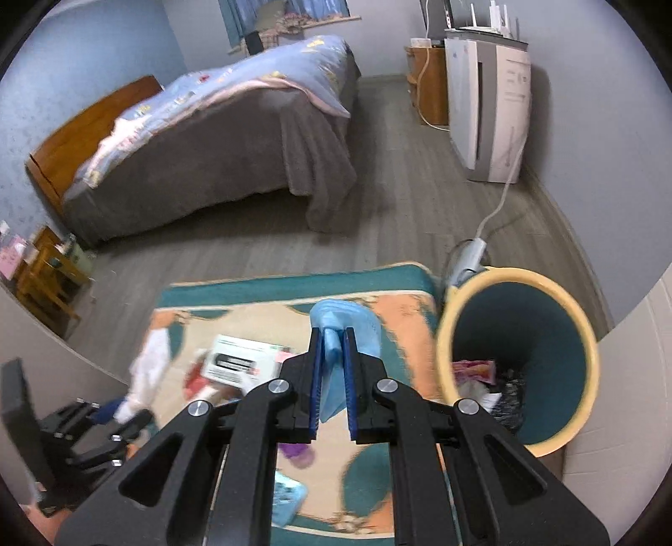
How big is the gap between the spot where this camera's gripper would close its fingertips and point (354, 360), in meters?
0.035

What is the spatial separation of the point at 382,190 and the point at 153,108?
2.020 metres

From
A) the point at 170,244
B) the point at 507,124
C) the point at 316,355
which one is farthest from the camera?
the point at 170,244

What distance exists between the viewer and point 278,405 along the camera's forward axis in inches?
2.84

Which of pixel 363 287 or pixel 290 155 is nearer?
pixel 363 287

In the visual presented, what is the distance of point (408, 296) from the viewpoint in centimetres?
35.5

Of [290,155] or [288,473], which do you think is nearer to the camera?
[288,473]

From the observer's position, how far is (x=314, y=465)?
24.3 centimetres

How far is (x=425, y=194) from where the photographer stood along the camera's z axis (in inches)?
33.99

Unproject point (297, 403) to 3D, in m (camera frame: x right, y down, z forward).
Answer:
(-0.011, 0.041, 0.076)

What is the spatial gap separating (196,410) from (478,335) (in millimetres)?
445

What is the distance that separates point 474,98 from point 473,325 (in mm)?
758

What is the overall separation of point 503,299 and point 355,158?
3.258 ft

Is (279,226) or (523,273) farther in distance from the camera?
(279,226)

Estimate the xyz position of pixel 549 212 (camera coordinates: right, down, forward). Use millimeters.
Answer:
(761, -219, 651)

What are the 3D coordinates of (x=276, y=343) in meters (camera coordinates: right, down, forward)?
(-0.080, 0.099, 0.359)

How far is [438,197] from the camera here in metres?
0.841

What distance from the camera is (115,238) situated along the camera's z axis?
1285 millimetres

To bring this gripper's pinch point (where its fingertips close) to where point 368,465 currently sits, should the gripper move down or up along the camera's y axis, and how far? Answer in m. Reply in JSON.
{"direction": "down", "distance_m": 0.176}

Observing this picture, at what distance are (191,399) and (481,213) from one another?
36.34 inches

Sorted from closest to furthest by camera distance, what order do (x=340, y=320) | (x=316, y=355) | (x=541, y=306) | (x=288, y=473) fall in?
(x=316, y=355) < (x=340, y=320) < (x=288, y=473) < (x=541, y=306)

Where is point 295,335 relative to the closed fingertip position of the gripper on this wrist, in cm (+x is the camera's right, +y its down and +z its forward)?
(-5.4, 4.9, 23.1)

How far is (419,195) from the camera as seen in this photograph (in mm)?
863

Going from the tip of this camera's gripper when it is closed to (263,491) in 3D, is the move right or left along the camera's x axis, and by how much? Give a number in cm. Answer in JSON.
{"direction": "left", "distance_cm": 1.7}

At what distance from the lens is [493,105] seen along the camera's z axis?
60.3cm

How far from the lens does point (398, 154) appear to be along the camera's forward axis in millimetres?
1083

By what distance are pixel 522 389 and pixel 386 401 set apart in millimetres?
453
